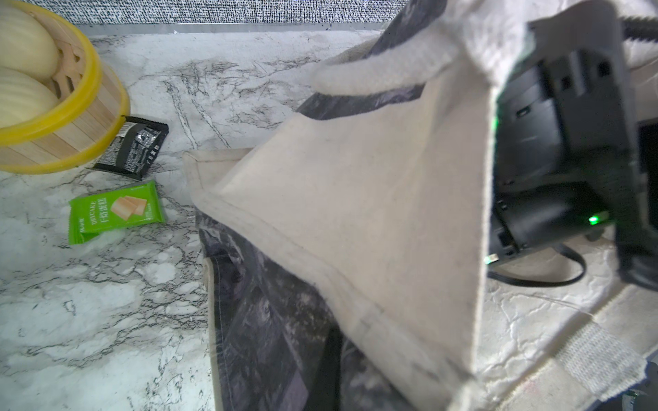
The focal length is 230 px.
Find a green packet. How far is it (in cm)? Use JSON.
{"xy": [116, 211], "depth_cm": 25.0}
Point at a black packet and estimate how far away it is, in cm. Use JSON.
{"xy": [133, 147], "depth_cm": 26.6}
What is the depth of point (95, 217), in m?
0.242
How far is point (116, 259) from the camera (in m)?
0.250
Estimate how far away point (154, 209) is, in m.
0.260
